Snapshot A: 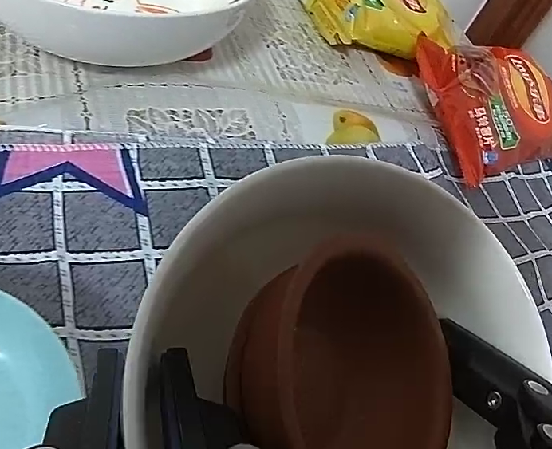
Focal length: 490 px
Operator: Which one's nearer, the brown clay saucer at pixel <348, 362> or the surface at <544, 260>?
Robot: the brown clay saucer at pixel <348, 362>
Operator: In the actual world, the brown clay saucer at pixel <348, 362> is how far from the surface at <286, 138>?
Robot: approx. 7.7 in
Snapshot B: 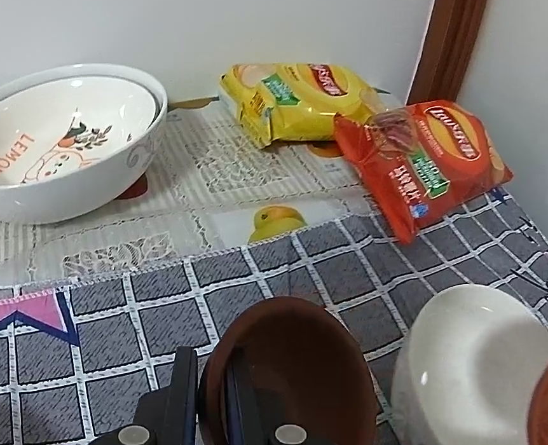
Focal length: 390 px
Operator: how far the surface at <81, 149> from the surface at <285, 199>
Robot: approx. 7.4 in
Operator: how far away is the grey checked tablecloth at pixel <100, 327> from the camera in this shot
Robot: approx. 8.5 in
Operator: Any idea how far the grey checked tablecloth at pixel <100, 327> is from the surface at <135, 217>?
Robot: approx. 3.8 in
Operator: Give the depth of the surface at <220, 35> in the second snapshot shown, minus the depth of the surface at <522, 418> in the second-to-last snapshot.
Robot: 11.8 in
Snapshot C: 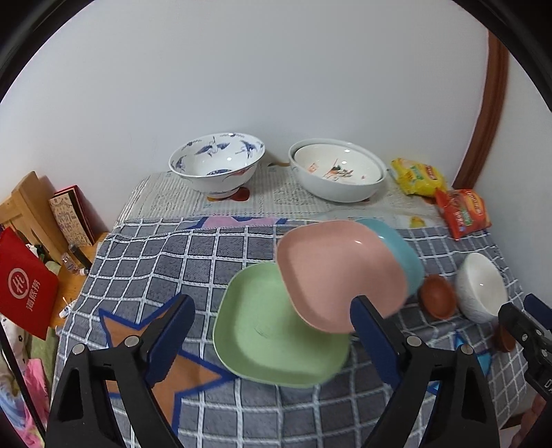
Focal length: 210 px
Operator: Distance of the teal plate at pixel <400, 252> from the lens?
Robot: approx. 11.3 in
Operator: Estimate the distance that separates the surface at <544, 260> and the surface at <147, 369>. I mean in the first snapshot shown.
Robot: approx. 14.7 in
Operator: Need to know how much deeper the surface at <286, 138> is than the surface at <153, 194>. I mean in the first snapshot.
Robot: approx. 2.3 in
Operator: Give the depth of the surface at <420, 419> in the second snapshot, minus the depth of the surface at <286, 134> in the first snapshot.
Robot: -6.1 in
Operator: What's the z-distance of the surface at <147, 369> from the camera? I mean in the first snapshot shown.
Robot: approx. 3.5 in
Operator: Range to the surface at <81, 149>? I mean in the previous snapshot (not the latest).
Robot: approx. 12.6 in
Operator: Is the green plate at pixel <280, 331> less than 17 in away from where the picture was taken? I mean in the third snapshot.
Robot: yes
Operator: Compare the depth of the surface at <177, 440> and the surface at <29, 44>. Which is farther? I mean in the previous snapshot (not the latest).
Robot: the surface at <29, 44>
